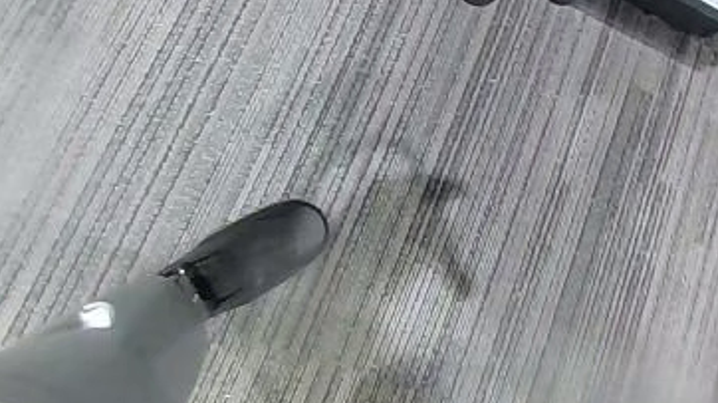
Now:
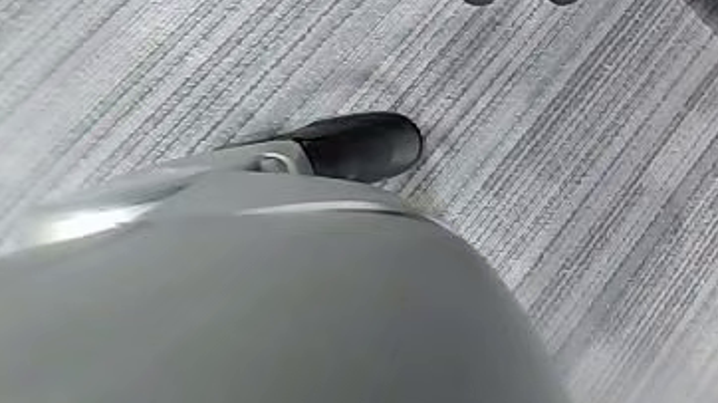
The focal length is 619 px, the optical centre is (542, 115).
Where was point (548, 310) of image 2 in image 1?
[513, 337]
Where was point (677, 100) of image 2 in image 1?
[572, 89]
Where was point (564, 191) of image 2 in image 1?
[490, 216]
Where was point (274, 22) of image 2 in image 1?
[131, 153]
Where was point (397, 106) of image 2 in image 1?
[290, 192]
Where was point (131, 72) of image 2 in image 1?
out of view
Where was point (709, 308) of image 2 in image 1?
[670, 277]
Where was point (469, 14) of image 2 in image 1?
[334, 77]
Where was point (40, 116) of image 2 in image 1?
out of view
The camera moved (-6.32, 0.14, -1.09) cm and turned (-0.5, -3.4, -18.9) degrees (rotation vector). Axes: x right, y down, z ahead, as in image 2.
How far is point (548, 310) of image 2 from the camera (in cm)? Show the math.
In image 1: (513, 337)
Lens distortion: small
With the camera's turn undone = (513, 337) rotated by (0.5, 3.4, 18.9) degrees = (480, 315)
Shift in x = 480 - 548 = -68 px
Pixels from centre = 480 - 542 = -62 px
Depth = (focal length · move right - pixels from centre · move ahead) / shift = (619 · (-6.32) - (-62) · (-1.09)) / (-68) = (-3912.08 - 67.58) / (-68) = -3979.66 / (-68) = 58.5 cm
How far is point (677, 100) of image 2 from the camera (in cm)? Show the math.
In image 1: (572, 89)
Lens distortion: small
With the camera's turn undone = (572, 89) rotated by (0.5, 3.4, 18.9) degrees = (616, 101)
Shift in x = 616 - 677 = -61 px
Pixels from centre = 616 - 542 = 74 px
Depth = (focal length · move right - pixels from centre · move ahead) / shift = (619 · (-6.32) - 74 · (-1.09)) / (-61) = (-3912.08 - (-80.66)) / (-61) = -3831.42 / (-61) = 62.8 cm
